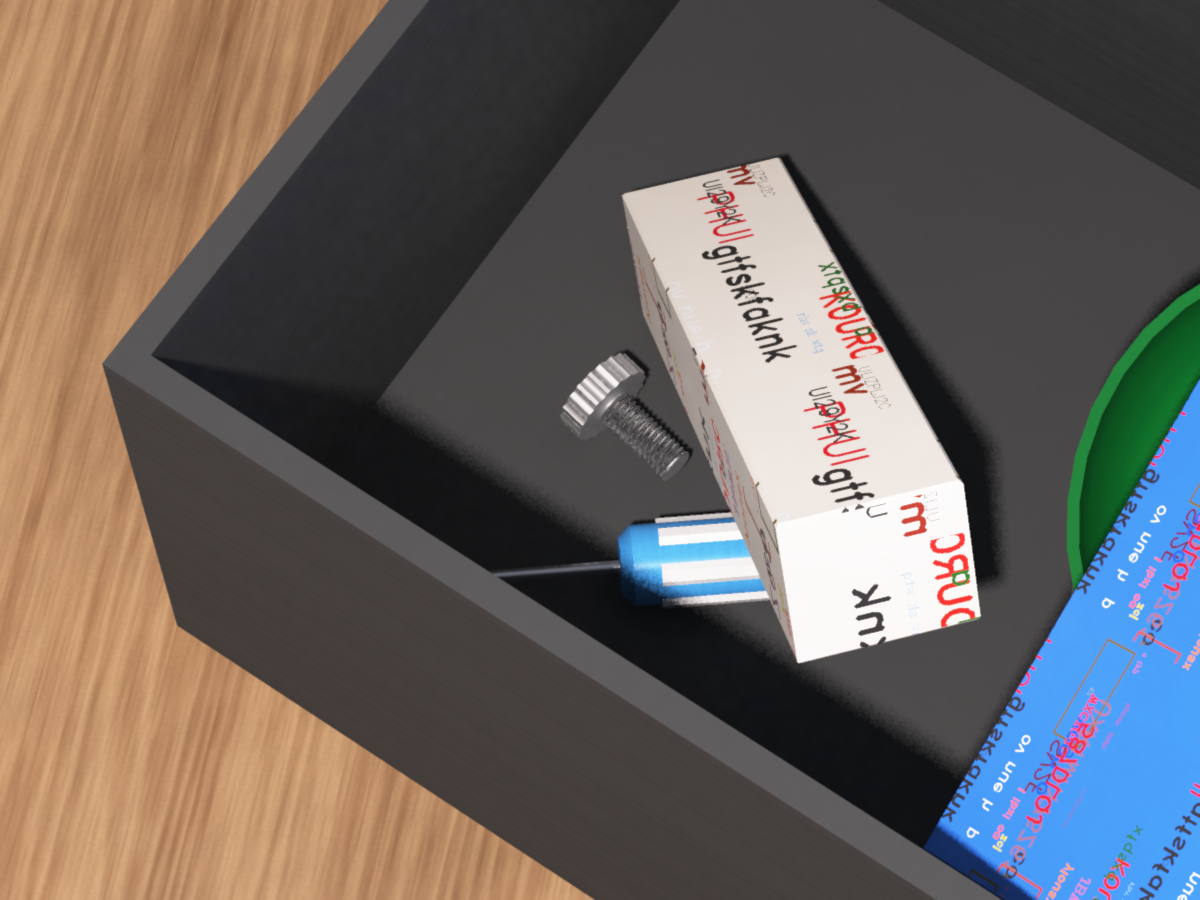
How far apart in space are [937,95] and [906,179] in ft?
0.088

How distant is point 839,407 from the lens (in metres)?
0.846

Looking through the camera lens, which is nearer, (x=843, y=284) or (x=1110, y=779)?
(x=1110, y=779)

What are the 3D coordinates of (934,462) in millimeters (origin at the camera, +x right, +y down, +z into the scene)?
(74, 3, 819)

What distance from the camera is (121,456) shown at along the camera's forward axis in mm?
961

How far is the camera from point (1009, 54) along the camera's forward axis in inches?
39.05

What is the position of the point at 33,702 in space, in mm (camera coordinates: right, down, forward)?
(-144, 64, 936)

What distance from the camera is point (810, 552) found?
0.812 m

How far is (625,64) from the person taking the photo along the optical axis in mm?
997

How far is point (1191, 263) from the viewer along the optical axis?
0.982 metres

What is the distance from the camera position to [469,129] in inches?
35.53

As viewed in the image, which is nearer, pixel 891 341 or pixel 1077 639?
pixel 1077 639

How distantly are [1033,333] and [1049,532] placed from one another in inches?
2.21

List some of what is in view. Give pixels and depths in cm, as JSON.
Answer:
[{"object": "box", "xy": [801, 413], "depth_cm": 84.6}]

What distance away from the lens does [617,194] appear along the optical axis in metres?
0.988

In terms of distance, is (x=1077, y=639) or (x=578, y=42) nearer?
(x=1077, y=639)

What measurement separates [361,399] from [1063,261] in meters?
0.191

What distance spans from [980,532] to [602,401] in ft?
0.341
